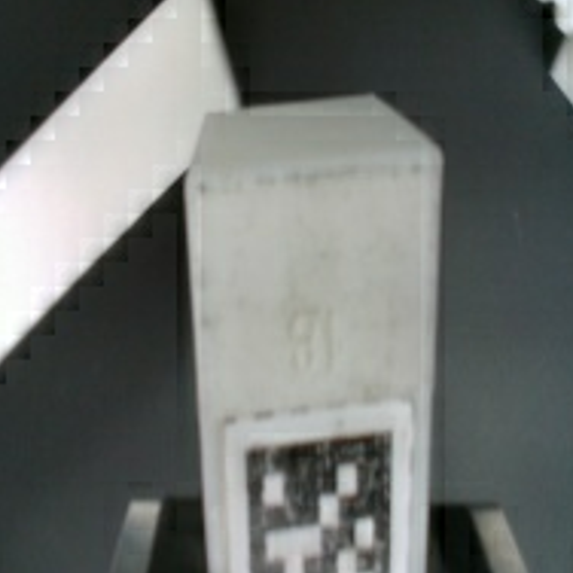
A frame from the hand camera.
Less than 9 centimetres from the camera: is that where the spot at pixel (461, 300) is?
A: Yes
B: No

B

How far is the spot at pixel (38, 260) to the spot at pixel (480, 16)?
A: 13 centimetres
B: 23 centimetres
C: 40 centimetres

A

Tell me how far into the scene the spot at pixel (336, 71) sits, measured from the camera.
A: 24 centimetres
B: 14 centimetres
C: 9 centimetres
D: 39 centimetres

B

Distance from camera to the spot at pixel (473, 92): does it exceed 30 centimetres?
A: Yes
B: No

B

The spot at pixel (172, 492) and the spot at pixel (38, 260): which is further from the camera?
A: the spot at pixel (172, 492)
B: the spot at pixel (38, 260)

A

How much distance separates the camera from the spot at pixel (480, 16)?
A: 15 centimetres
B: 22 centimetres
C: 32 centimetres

A

